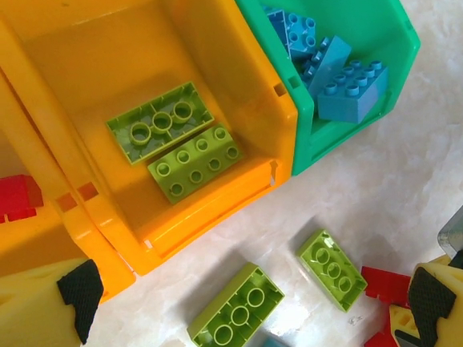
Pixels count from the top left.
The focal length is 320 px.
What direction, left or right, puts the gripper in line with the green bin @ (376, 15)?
right

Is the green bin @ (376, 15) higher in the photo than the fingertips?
yes

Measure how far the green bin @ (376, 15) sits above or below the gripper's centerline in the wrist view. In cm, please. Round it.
7 centimetres up

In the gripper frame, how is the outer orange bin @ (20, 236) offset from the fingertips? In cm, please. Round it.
14 centimetres left, 5 centimetres down, 8 centimetres forward

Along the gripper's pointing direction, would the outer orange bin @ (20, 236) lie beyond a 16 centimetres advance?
no

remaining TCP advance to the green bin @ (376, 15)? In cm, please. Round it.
19 centimetres

